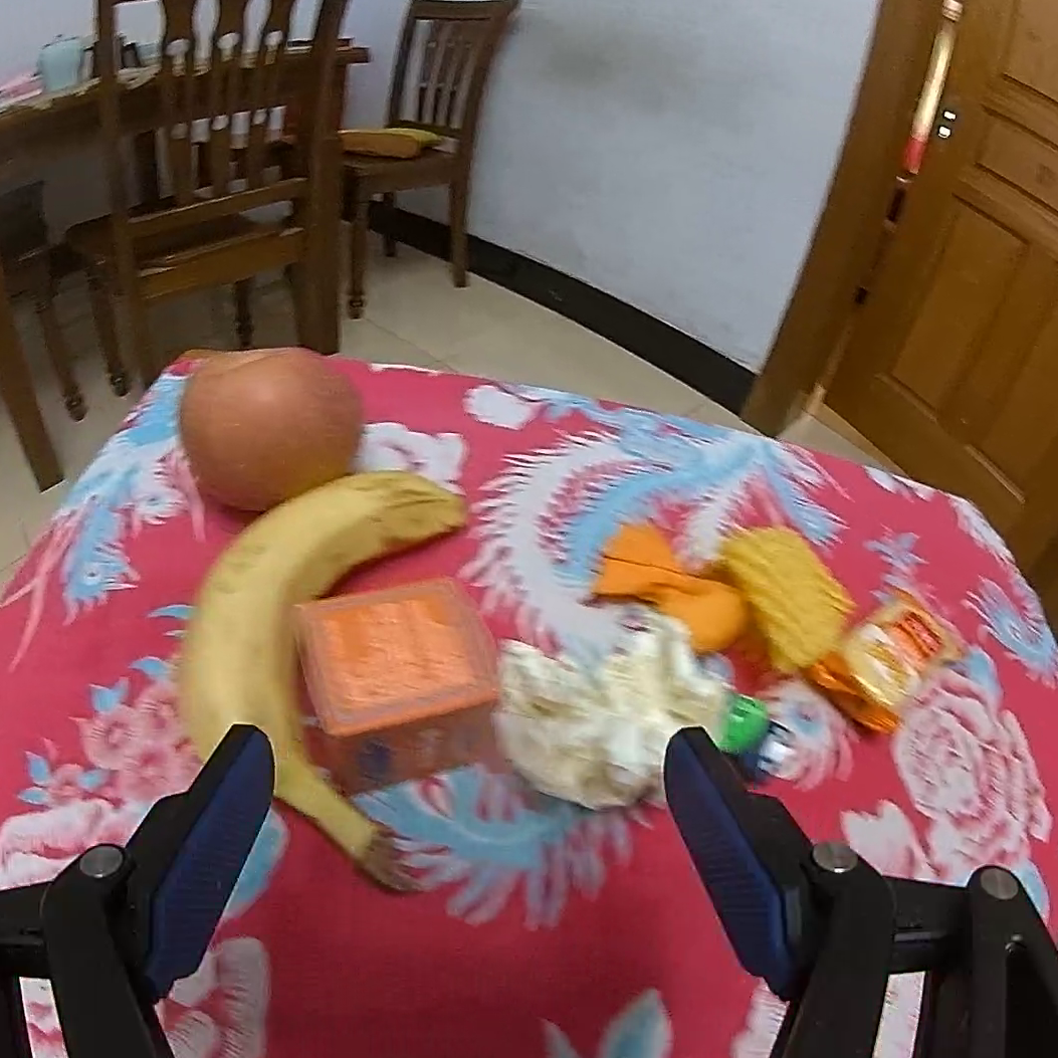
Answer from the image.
The span of the orange carton near column 399, row 669 from edge to edge is 50 mm.
From the lens, the snack packet near column 884, row 660 is about 215 mm away.
The banana near column 237, row 665 appears at a camera distance of 173 mm.
Seen from the camera, the orange carton near column 399, row 669 lies at a depth of 164 mm.
